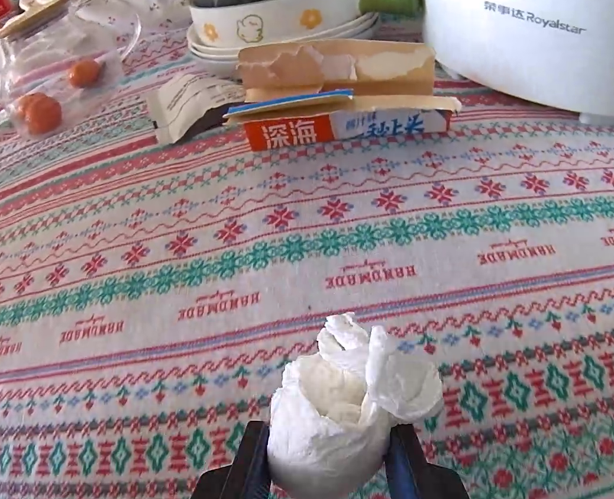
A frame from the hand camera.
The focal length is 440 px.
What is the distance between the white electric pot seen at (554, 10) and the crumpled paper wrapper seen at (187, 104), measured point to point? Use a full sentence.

From the white electric pot seen at (554, 10) to the crumpled paper wrapper seen at (187, 104) it is 10.1 in.

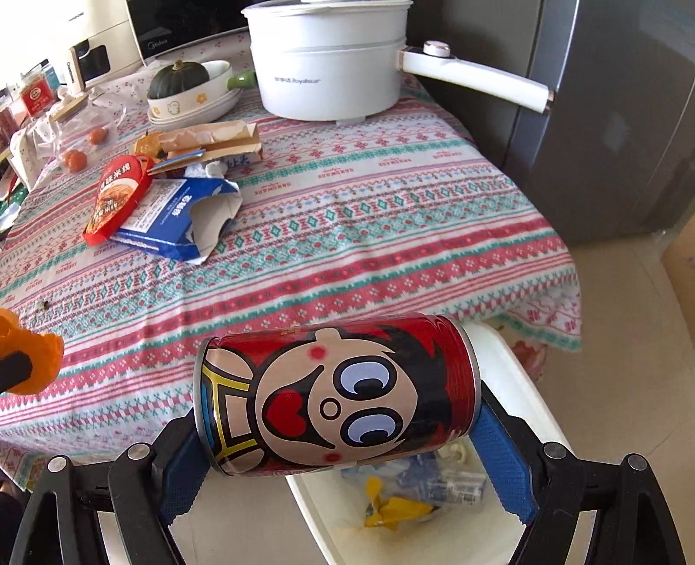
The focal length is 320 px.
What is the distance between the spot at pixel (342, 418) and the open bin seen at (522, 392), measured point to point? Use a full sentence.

From the spot at pixel (342, 418) to the open bin seen at (522, 392) it is 9.9 in.

